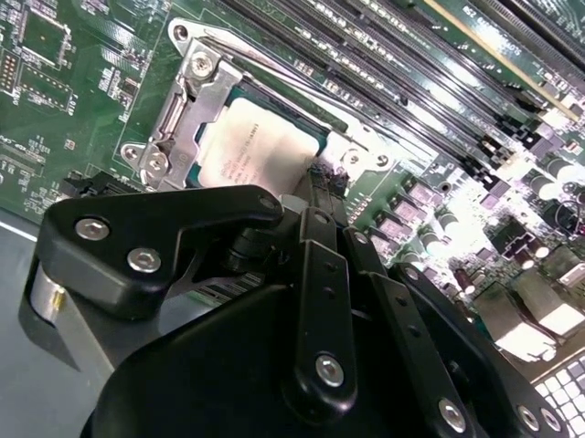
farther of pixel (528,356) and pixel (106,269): pixel (528,356)
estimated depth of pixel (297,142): 147 mm
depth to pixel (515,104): 136 mm
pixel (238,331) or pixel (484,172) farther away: pixel (484,172)
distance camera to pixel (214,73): 136 mm
